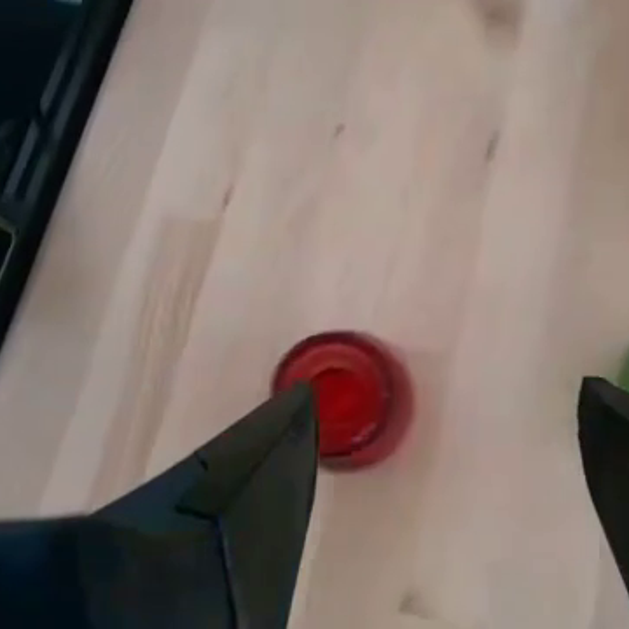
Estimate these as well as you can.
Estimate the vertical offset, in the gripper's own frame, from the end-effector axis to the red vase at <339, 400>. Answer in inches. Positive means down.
1.7

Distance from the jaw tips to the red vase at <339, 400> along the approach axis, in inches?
3.2

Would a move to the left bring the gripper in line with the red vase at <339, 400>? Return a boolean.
true

